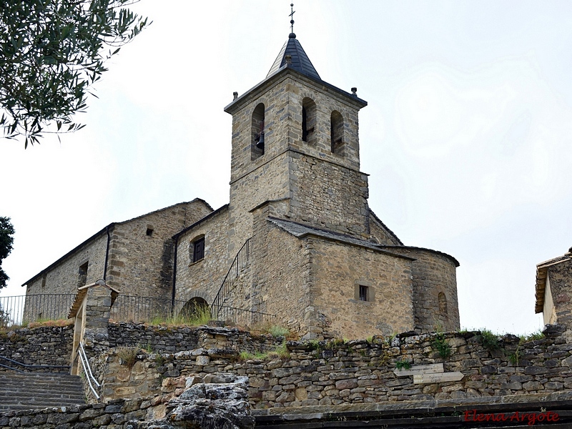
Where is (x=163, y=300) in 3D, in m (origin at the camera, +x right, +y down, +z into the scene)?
(-4.71, 3.31, 27.42)

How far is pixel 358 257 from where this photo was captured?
20.3 metres

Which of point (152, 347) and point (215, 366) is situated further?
point (152, 347)

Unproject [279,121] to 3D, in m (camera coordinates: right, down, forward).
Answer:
(-0.21, -3.17, 24.42)

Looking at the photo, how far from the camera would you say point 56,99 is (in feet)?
29.0

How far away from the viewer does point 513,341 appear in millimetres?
10336

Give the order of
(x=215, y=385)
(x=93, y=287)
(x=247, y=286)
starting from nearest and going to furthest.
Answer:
(x=215, y=385) → (x=93, y=287) → (x=247, y=286)

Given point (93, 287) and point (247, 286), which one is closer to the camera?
point (93, 287)

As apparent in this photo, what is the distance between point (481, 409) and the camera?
6758 millimetres

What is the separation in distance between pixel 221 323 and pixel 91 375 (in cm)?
480

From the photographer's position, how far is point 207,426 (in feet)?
20.2

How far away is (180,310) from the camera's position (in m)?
26.8

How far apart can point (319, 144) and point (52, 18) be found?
54.2 feet

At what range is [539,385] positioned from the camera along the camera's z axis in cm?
995

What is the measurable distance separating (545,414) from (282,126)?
18442 millimetres

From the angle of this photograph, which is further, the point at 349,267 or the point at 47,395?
the point at 349,267

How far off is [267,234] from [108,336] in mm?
6591

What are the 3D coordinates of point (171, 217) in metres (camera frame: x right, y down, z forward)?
(-4.69, 0.13, 29.34)

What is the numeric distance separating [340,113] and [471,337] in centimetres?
1650

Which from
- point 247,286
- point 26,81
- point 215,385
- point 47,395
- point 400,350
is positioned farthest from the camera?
point 247,286

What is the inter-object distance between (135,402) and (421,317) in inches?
572

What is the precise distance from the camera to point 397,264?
20922 millimetres

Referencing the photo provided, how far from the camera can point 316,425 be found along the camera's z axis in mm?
6902
